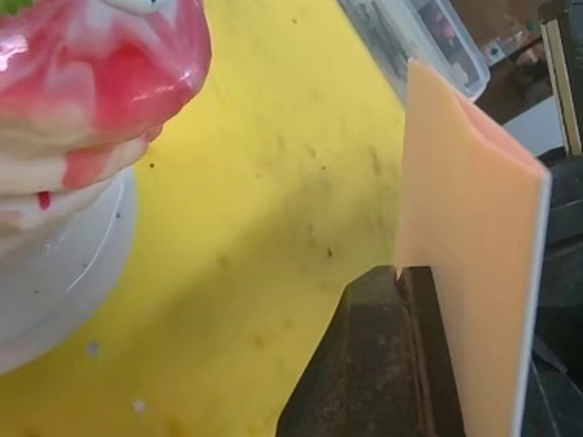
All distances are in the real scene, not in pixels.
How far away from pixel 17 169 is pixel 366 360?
0.213ft

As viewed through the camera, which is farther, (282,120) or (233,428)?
(282,120)

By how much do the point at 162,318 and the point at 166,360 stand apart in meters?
0.01

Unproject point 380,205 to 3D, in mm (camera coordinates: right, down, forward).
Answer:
(45, -7, 305)

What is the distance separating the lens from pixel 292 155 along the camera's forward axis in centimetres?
26.0

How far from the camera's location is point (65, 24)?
0.297ft

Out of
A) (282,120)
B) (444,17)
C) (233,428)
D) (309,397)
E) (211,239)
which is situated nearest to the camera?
(309,397)

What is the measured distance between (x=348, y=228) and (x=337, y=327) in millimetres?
195

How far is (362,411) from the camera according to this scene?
0.198 ft

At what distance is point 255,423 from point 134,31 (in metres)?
0.11

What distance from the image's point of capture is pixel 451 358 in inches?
2.50

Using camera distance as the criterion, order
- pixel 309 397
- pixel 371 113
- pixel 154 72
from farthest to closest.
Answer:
pixel 371 113, pixel 154 72, pixel 309 397

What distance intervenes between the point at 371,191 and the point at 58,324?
19.9cm

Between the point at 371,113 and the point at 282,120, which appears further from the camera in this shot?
the point at 371,113

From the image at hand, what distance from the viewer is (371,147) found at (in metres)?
0.33

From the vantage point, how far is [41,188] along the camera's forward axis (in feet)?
0.35

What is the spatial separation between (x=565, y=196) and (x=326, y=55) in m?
0.24

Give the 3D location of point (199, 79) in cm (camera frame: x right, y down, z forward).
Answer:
(-1.7, -2.7, 12.1)

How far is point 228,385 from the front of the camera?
16.9 cm

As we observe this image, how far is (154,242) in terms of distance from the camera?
174 millimetres

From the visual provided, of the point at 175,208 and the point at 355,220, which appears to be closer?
the point at 175,208

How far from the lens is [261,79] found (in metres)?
0.27

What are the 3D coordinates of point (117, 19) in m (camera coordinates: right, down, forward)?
(-0.027, -0.031, 0.100)
